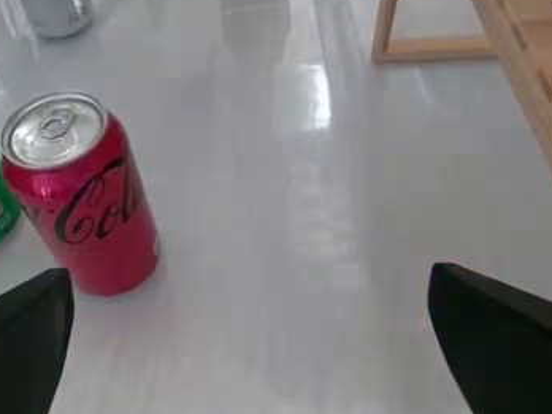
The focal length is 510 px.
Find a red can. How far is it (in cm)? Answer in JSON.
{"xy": [70, 172], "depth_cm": 24.3}
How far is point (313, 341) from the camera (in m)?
0.301
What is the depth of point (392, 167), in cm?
37.5
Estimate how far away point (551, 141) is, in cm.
16.9
